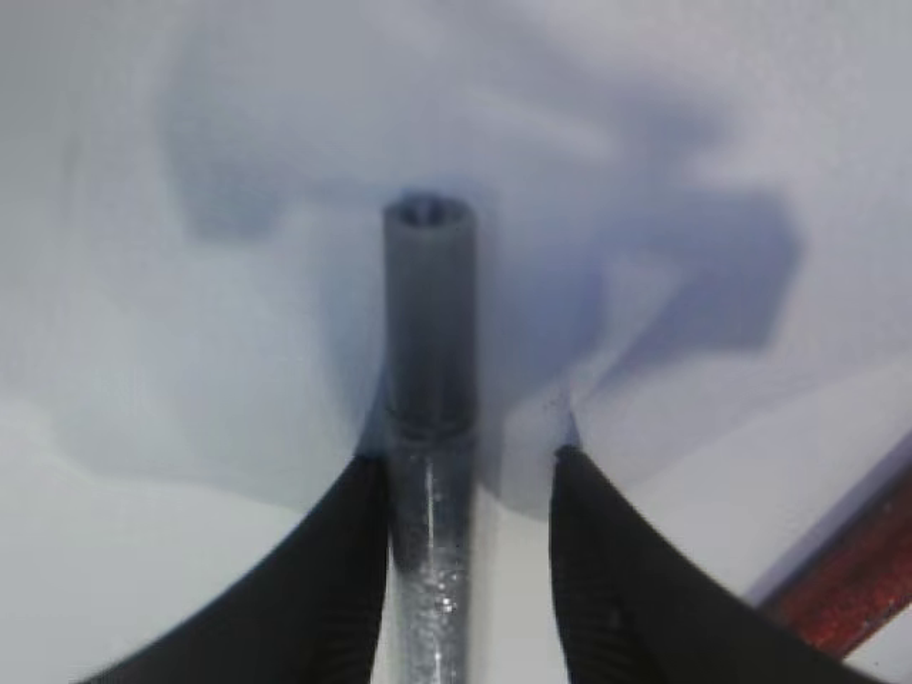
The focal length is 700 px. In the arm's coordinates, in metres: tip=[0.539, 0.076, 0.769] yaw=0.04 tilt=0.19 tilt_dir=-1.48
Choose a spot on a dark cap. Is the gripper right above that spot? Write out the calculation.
Dark cap: pixel (428, 307)
Spot straight below the gripper: (470, 503)
Error right in the image ≈ -0.007 m
Error up in the image ≈ 0.039 m
Image right, in the arm's axes = (cos(yaw), sin(yaw)) = (cos(0.04), sin(0.04)) = (0.999, 0.040)
Image up, in the arm's axes = (-sin(yaw), cos(yaw)) = (-0.040, 0.999)
Move = error right × image right + error up × image up = -0.007 × (0.999, 0.040) + 0.039 × (-0.040, 0.999) = (-0.009, 0.039) m
Goal = tip + move = (0.539, 0.076) + (-0.009, 0.039) = (0.530, 0.115) m
Distance to move = √((-0.009)² + 0.039²) = 0.040 m
Lined up (within 0.02 m)? 0.040 ≥ 0.02, so no
